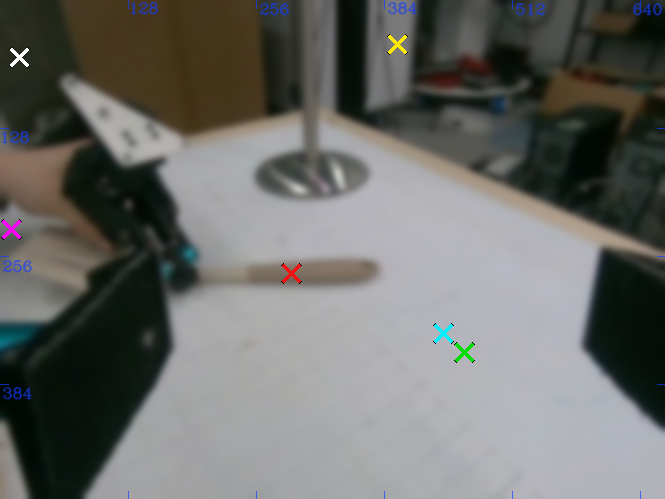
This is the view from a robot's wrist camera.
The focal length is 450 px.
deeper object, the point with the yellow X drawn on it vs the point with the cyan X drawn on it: point with the yellow X drawn on it
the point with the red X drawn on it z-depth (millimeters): 394
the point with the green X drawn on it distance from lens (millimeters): 331
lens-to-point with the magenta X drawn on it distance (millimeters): 487
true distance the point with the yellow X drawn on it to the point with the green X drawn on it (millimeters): 2647
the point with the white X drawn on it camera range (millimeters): 2247
